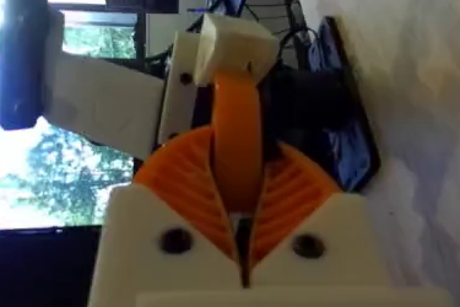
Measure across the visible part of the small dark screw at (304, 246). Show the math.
Physical span: about 1.0 cm
Opposite edges: (292, 246), (324, 246)
Span in pixels = 324 - 292 = 32 px
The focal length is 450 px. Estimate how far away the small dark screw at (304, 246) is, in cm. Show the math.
Distance from the camera = focal length * physical span / span in pixels = 450 * 1.0 / 32 = 14.1 cm
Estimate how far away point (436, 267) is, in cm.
33.2
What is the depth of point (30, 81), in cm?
31.0
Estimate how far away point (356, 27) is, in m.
0.464
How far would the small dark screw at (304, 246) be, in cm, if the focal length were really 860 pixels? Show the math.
Distance from the camera = focal length * physical span / span in pixels = 860 * 1.0 / 32 = 26.9 cm
